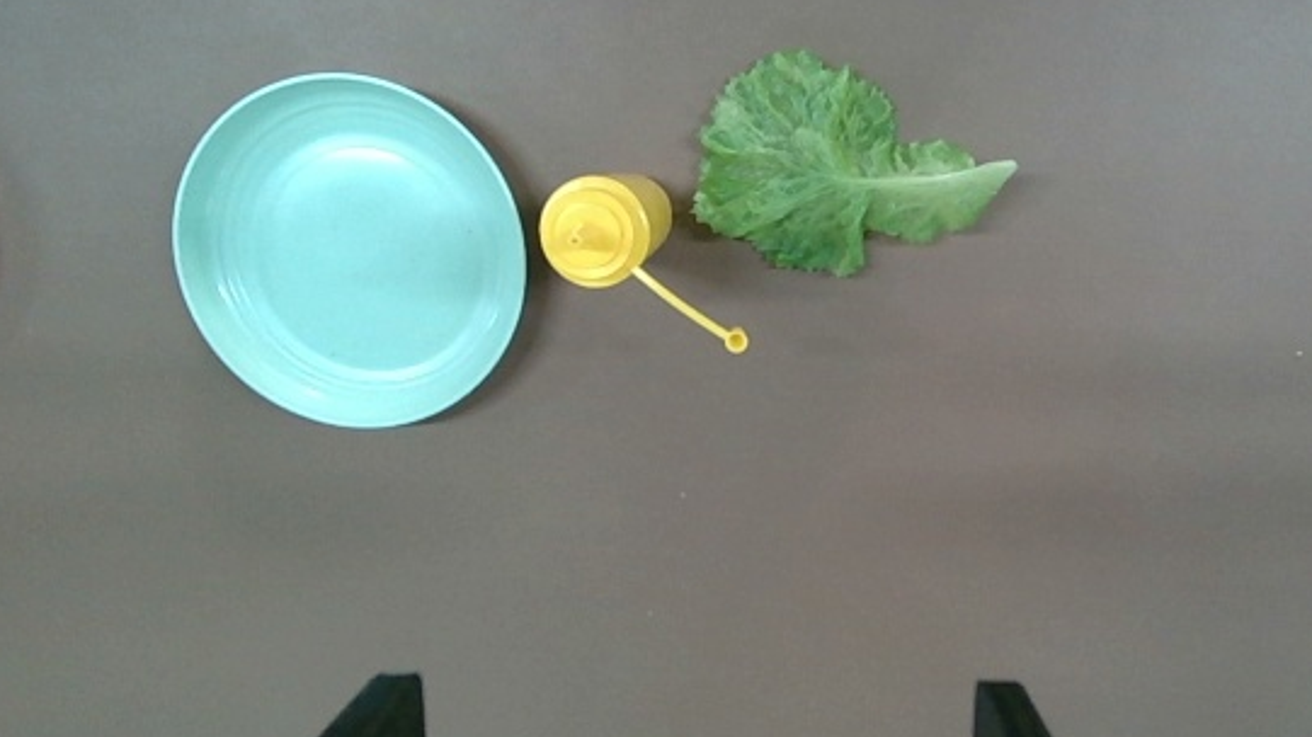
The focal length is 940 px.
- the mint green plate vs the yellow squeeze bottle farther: mint green plate
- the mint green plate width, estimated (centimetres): 20
